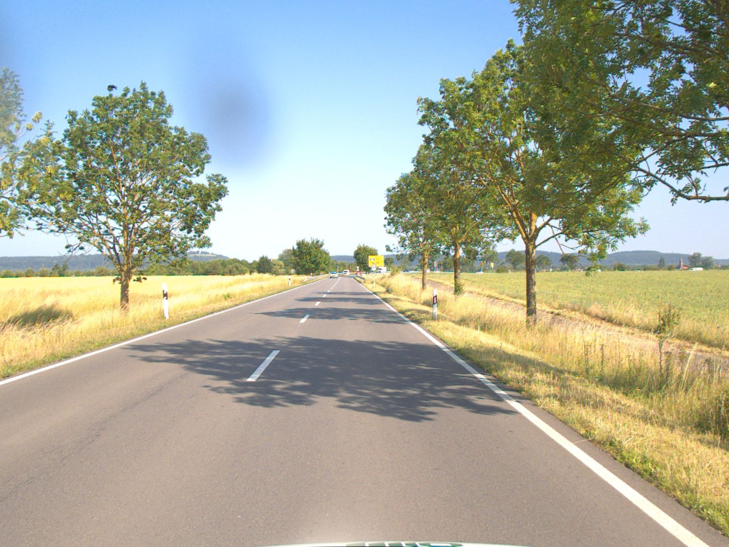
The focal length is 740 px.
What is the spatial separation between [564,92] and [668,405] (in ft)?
16.4

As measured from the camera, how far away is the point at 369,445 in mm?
6524

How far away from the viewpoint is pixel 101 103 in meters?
27.1

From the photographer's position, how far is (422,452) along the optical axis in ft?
20.7

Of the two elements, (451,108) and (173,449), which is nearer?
(173,449)

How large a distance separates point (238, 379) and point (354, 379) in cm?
164

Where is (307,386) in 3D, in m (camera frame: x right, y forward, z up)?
(-0.77, 9.87, -1.45)

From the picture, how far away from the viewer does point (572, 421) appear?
7.73 meters

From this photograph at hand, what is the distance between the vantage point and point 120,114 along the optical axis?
27.3 meters

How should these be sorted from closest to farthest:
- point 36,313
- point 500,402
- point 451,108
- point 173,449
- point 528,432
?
point 173,449, point 528,432, point 500,402, point 451,108, point 36,313

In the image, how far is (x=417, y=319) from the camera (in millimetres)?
23738

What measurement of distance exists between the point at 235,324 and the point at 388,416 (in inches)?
542

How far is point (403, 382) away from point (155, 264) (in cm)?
1701

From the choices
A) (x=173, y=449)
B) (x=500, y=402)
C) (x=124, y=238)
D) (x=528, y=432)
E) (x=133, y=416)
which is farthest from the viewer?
(x=124, y=238)

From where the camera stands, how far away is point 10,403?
8535 mm

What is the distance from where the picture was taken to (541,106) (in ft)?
28.3

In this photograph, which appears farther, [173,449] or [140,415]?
[140,415]

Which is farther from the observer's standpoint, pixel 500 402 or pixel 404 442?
pixel 500 402

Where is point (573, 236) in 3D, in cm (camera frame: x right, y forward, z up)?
(647, 2275, 108)

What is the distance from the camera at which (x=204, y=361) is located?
41.2ft

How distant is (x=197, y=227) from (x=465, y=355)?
1668 centimetres

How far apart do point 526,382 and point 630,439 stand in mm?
3628

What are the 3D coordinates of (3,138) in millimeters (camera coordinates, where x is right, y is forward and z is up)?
(-6527, 13307, 2331)
